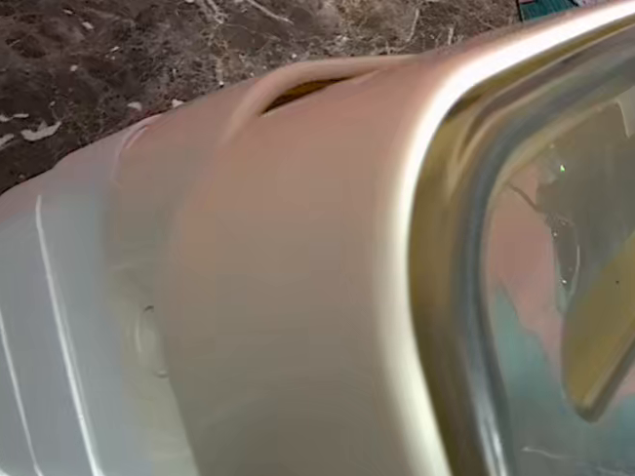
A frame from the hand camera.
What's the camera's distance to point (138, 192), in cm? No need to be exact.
20 cm
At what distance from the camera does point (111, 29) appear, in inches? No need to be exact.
19 in
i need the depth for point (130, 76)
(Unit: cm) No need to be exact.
48 cm
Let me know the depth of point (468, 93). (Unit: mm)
97 mm
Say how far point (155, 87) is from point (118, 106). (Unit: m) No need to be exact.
0.03 m
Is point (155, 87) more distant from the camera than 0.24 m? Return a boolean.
true
